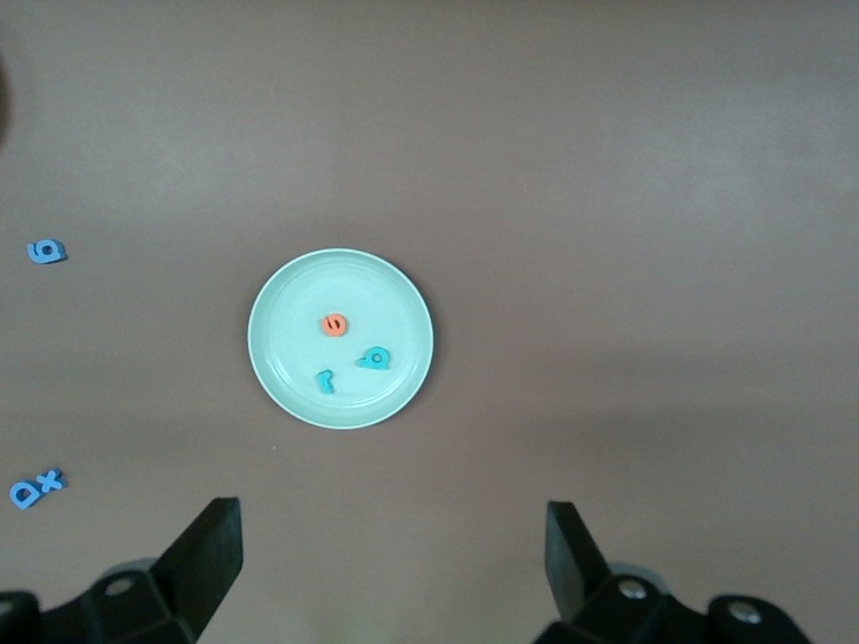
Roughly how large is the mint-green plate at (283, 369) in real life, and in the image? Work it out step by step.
Real size: about 20.1 cm
Opposite edges: (247, 338), (434, 338)
Size in the image = 434 - 247 = 187 px
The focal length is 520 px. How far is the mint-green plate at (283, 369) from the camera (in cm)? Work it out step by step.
Depth = focal length * real size / size in the image = 520 * 20.1 / 187 = 55.9 cm
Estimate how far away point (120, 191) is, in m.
0.554
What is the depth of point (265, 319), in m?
0.563
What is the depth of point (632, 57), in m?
0.538
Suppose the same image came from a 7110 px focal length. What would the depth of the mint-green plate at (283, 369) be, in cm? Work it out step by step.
Depth = focal length * real size / size in the image = 7110 * 20.1 / 187 = 764.2 cm
